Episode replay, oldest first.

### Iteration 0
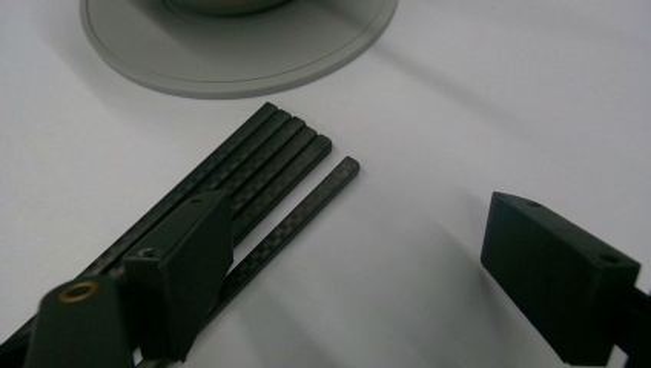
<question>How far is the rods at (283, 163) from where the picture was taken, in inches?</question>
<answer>Approx. 4.7 inches</answer>
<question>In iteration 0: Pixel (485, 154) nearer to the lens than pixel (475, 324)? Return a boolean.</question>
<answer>False</answer>
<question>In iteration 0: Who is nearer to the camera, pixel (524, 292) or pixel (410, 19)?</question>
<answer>Pixel (524, 292)</answer>

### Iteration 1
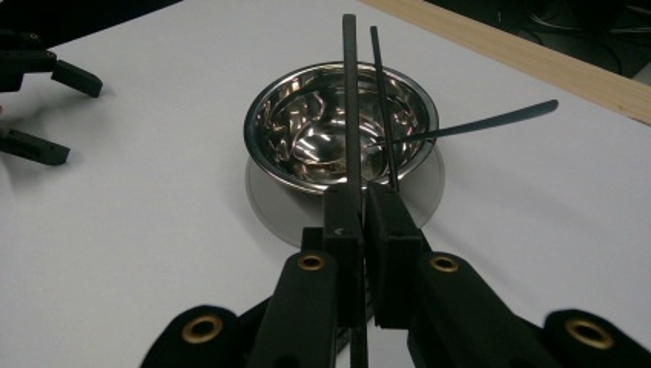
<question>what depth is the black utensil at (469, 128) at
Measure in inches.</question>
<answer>Approx. 8.0 inches</answer>

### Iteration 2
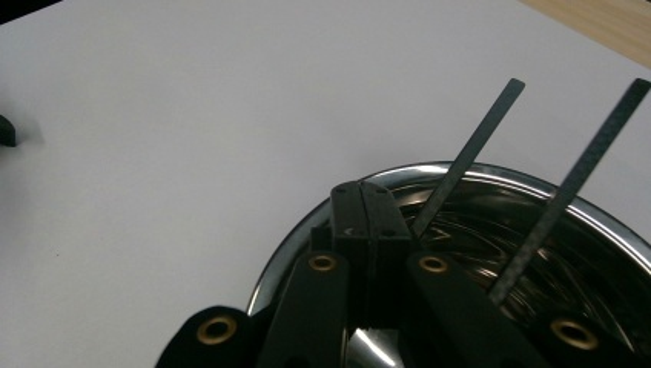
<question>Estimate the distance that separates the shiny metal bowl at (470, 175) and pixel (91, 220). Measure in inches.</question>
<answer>Approx. 7.7 inches</answer>
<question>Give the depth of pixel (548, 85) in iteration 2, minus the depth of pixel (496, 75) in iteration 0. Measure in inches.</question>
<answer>2.3 inches</answer>
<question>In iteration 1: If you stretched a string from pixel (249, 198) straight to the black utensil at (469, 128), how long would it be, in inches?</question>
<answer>Approx. 6.4 inches</answer>
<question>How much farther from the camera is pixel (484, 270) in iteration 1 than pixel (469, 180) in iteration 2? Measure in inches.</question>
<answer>4.0 inches</answer>
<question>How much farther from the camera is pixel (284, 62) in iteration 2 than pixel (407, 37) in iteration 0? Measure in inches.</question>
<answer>3.0 inches</answer>
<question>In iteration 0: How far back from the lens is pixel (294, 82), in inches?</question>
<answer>Approx. 5.5 inches</answer>
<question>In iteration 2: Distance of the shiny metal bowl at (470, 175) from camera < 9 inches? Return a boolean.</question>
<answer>True</answer>
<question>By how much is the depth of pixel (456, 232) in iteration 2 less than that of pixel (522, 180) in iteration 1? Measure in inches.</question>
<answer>5.4 inches</answer>
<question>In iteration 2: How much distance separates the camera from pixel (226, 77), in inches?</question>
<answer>Approx. 9.0 inches</answer>
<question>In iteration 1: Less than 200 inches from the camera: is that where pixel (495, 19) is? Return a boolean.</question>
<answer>True</answer>
